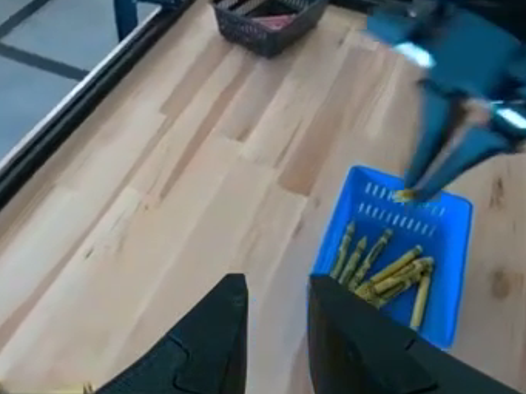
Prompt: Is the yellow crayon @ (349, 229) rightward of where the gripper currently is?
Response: yes

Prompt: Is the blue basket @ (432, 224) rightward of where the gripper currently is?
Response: yes

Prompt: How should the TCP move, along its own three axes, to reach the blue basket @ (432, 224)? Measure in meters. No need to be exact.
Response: 0.18 m right, then 0.12 m down, then 0.35 m forward.

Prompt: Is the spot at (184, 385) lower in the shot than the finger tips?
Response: Yes.

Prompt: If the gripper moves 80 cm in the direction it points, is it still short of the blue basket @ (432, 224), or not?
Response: no

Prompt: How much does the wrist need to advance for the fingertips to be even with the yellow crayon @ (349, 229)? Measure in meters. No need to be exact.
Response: 0.36 m forward.

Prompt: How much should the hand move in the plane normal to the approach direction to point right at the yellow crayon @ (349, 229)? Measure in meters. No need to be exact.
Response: 0.10 m right, then 0.13 m down.

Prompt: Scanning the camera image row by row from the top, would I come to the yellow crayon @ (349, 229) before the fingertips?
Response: Yes.

